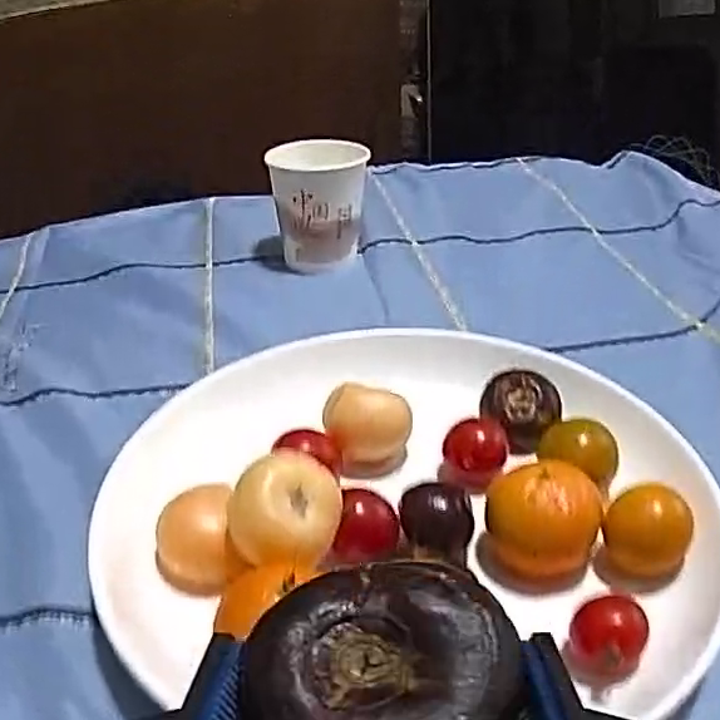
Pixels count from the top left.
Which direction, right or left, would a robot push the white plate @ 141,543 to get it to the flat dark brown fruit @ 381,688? Right
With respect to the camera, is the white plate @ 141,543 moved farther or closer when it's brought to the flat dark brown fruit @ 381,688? Closer
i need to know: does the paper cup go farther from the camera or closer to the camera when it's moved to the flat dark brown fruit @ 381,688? Closer
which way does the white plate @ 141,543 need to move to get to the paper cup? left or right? Right
